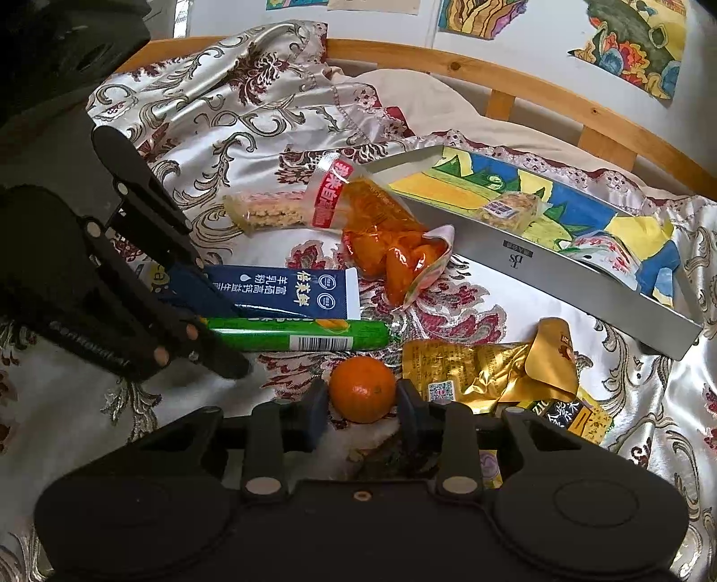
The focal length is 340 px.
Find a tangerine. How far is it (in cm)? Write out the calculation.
Location: (362, 387)
Endpoints: (362, 356), (362, 423)
Size in the image = 423 − 356 = 67 px
Physical size ≈ 3.0 cm
Depth = focal length × physical size / size in the image = 340 × 3.0 / 67 = 15.2 cm
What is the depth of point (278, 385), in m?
0.16
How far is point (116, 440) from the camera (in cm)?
11.6
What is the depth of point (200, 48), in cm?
46.2
